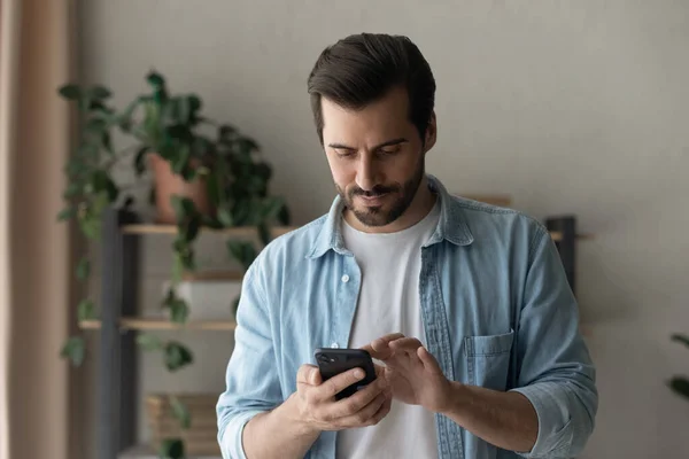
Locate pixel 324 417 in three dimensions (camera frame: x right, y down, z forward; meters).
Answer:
(-0.03, 0.24, 1.16)

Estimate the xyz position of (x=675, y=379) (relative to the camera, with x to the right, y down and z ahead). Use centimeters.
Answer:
(106, 48, 283)

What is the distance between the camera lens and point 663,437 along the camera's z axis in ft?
9.53

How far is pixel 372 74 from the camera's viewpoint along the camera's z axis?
1.26m

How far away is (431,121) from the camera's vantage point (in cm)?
137

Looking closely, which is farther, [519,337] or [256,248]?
[256,248]

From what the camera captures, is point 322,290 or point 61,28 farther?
point 61,28

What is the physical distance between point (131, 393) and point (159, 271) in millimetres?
397

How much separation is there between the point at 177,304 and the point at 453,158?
3.30 ft

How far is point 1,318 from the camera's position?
253 cm

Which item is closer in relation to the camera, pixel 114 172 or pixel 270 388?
pixel 270 388

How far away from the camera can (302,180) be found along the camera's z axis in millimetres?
2877

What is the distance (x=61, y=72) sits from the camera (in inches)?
108

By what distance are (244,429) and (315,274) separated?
0.86 ft

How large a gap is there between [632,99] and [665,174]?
27cm

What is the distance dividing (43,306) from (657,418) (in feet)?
6.53

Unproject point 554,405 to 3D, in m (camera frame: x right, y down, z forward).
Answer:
(0.29, 0.24, 1.21)

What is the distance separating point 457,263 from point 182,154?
4.49ft

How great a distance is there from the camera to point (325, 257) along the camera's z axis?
1.39 m

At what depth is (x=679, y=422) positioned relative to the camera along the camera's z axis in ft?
9.55

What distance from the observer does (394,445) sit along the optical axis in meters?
1.29
